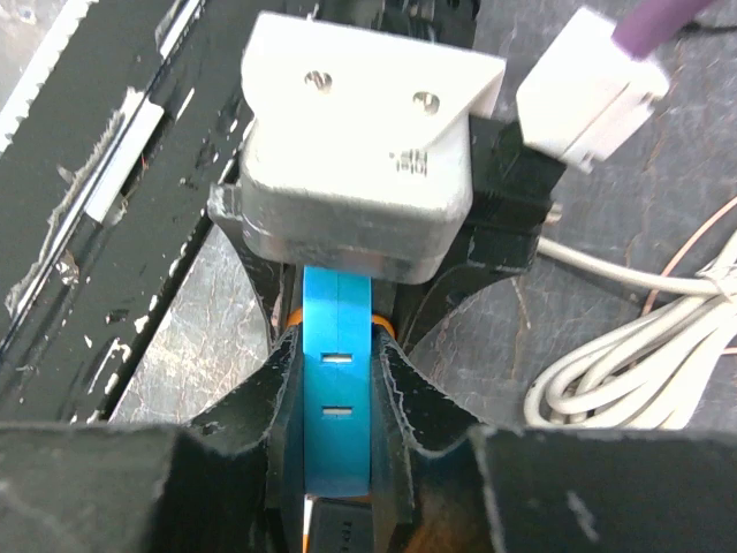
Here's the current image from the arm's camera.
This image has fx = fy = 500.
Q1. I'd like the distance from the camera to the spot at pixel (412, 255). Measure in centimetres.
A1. approximately 9.5 cm

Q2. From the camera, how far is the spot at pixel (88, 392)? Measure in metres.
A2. approximately 0.247 m

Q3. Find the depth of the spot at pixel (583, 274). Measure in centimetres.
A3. approximately 26.2 cm

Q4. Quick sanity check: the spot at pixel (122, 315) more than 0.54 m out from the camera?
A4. no

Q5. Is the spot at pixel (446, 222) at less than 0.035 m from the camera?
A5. no

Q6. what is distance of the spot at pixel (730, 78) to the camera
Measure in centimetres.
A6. approximately 27.7 cm

